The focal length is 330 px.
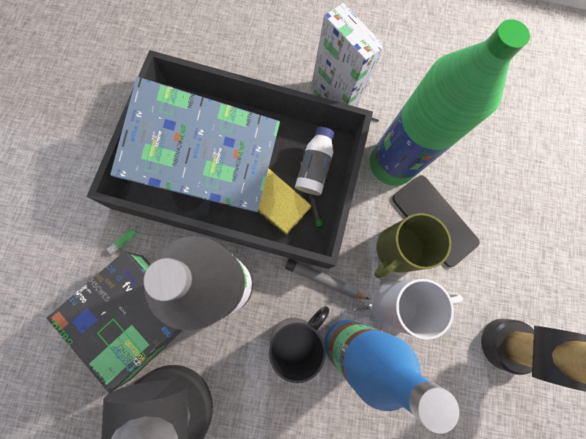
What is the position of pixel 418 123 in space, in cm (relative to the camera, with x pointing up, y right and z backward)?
(12.1, 15.7, -41.2)

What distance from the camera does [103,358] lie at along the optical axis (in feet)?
1.45

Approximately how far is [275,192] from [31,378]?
0.46 m

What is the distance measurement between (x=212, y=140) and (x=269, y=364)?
13.98 inches

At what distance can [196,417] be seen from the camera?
46.5 cm

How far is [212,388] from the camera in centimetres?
50.6

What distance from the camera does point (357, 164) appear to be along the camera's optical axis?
517 mm

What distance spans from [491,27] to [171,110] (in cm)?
66.5

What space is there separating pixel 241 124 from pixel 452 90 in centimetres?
28.3

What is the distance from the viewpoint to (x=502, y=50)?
0.993ft

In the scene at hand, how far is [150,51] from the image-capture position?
53.9 centimetres

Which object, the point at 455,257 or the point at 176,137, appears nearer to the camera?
the point at 176,137

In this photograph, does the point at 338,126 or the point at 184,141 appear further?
the point at 338,126

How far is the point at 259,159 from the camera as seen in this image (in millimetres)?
497

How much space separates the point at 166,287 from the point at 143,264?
0.30 metres

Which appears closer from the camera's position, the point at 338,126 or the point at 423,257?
the point at 423,257

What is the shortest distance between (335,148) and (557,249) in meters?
0.43

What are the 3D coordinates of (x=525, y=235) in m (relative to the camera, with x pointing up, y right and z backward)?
(-0.028, 0.415, -0.588)

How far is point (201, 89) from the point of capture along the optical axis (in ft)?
1.95

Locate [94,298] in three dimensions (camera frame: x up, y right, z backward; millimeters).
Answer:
(-110, -276, -458)

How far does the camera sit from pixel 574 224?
59.7 cm
